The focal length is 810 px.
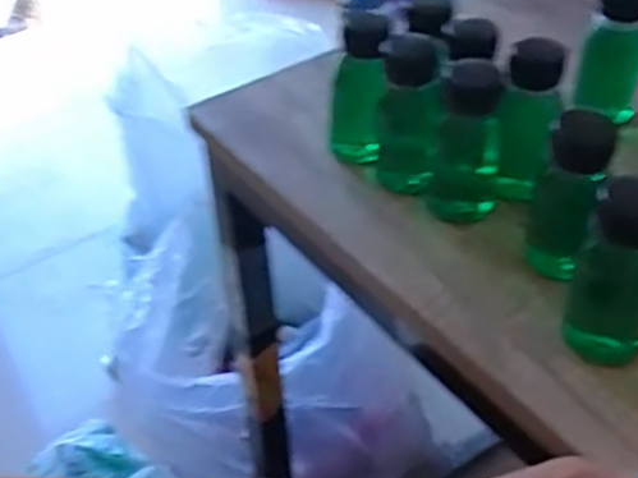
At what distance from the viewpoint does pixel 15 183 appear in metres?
1.683

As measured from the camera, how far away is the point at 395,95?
0.477 m

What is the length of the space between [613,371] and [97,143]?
136.3cm

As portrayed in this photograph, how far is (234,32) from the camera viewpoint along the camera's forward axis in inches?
44.45

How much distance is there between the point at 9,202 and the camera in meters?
1.664

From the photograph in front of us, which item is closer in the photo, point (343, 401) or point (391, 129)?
point (391, 129)

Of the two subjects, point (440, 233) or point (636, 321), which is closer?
point (636, 321)

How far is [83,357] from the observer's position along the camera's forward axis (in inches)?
61.45

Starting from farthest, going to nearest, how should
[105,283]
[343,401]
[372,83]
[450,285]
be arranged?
[105,283] > [343,401] > [372,83] > [450,285]

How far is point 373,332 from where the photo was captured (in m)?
0.922

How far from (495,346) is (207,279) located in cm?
67.6

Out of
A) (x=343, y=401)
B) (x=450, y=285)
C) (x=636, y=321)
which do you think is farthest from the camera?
(x=343, y=401)

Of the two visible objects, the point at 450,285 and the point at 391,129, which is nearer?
the point at 450,285

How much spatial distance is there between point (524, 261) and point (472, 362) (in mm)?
86

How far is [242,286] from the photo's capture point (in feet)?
2.269

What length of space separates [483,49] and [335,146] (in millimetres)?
122

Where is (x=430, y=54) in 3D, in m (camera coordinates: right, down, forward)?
(0.063, -0.105, 0.459)

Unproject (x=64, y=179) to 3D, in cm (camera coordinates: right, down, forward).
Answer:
(-52.5, -12.3, 166.3)

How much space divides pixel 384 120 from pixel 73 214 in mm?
1219

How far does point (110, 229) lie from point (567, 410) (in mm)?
1300

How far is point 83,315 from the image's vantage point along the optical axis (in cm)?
154.2

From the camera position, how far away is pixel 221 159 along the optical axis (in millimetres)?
570

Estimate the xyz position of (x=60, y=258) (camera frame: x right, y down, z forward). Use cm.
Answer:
(-50.7, 3.9, 158.1)
